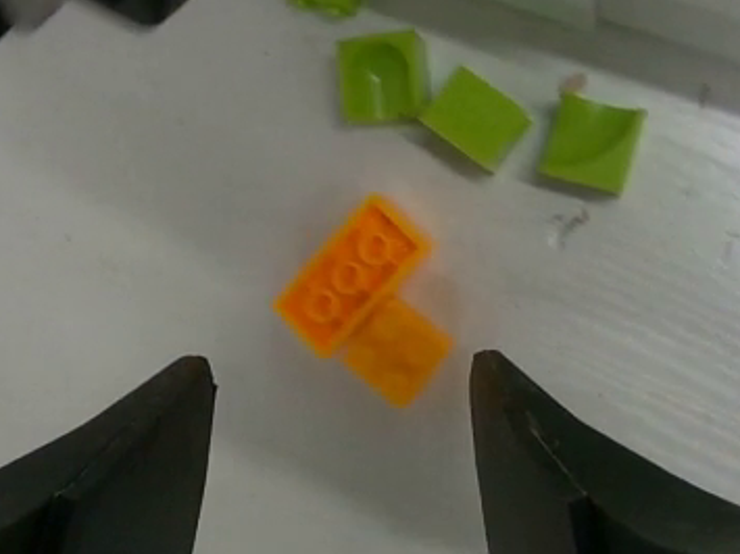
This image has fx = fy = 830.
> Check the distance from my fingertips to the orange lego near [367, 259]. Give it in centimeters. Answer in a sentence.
The separation between the fingertips and the orange lego near [367, 259] measures 2.5 cm.
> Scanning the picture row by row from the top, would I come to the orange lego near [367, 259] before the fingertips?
Yes.
